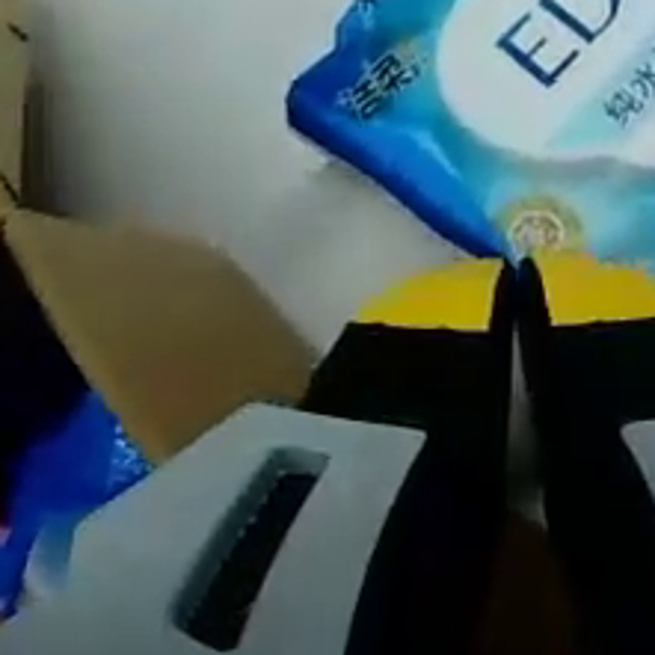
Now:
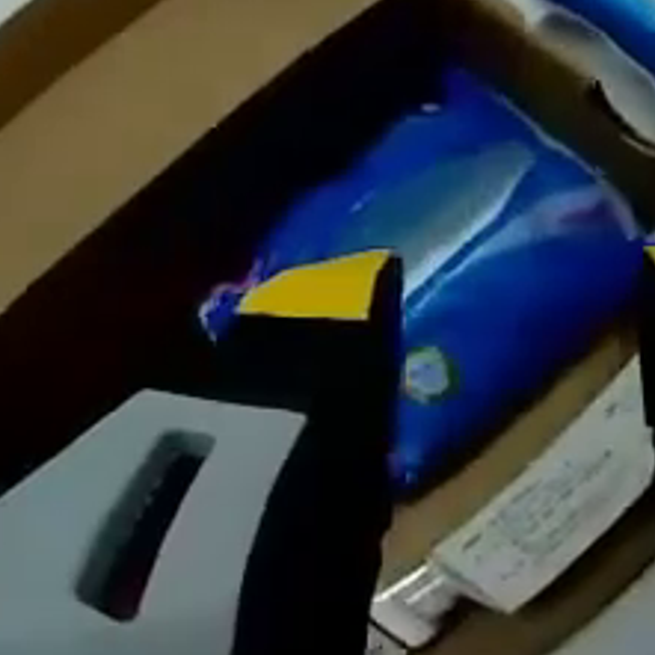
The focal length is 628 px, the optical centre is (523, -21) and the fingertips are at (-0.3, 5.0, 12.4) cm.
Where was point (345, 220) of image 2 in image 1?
[70, 491]
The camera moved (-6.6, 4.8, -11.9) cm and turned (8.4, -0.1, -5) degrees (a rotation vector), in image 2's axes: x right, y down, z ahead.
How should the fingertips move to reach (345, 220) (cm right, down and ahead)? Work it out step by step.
Match in image 1: (70, 491)
Lens distortion: too large to triangulate
Depth by eye ≈ 16.6 cm
Right of the camera ≈ -5.1 cm
Down from the camera ≈ 6.9 cm
From the fingertips = (right, down, depth) - fingertips = (-5.1, 6.9, 16.6) - (-0.3, 5.0, 12.4) = (-4.8, 1.9, 4.2) cm
Between the fingers? no
